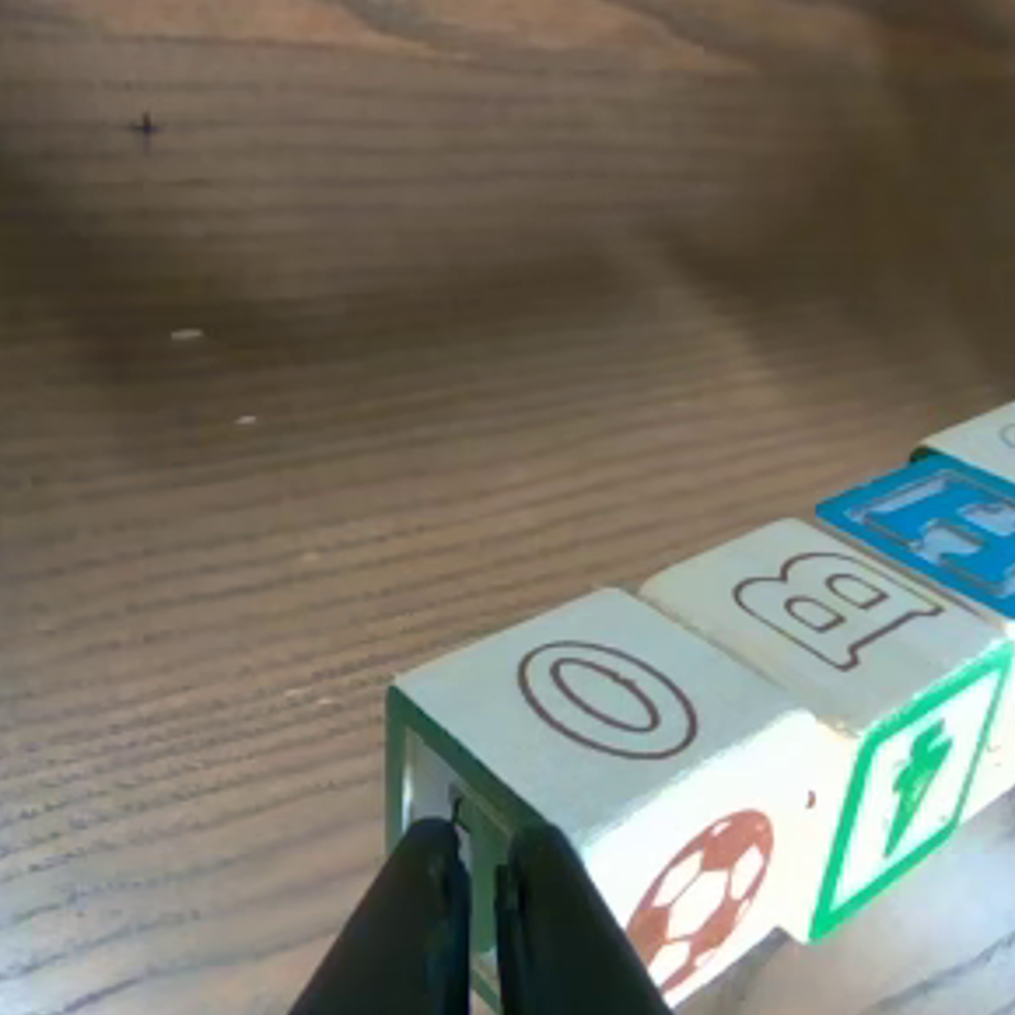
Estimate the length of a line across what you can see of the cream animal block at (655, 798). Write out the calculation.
Actual size ~ 3.9 cm
Edge pixels: (390, 798), (806, 798)
Size in pixels = 806 - 390 = 416 px
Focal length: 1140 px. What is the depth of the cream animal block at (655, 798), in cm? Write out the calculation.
Distance from the camera = focal length * actual size / size in pixels = 1140 * 3.9 / 416 = 10.7 cm
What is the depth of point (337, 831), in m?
0.20
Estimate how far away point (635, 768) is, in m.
0.10
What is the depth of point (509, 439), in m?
0.23
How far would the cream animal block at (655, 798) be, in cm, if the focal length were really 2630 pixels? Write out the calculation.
Distance from the camera = focal length * actual size / size in pixels = 2630 * 3.9 / 416 = 24.7 cm
